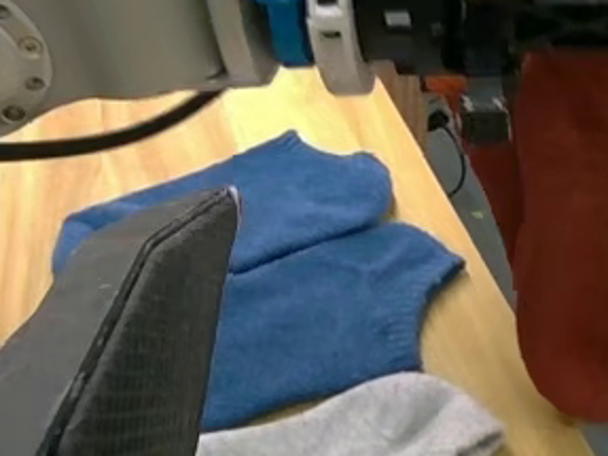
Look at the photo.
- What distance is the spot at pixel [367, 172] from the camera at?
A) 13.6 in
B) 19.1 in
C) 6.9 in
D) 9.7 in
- B) 19.1 in
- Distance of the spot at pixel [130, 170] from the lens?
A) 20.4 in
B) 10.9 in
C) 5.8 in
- A) 20.4 in
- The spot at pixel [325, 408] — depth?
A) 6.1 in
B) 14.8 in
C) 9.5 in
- B) 14.8 in
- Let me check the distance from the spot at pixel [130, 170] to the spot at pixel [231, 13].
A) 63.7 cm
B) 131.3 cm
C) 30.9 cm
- C) 30.9 cm
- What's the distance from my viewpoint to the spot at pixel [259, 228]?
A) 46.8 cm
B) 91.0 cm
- A) 46.8 cm
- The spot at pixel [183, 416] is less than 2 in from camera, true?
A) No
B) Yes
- A) No
